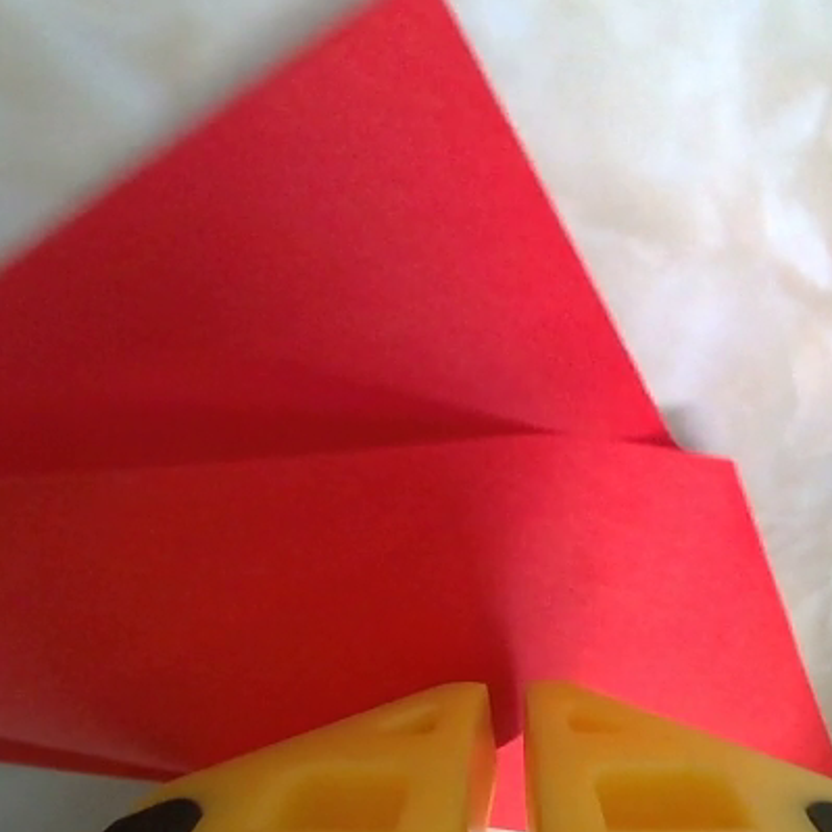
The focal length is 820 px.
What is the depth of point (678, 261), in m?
0.092
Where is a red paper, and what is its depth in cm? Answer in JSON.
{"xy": [280, 453], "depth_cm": 6.9}
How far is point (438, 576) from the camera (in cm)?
8.1
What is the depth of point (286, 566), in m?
0.072
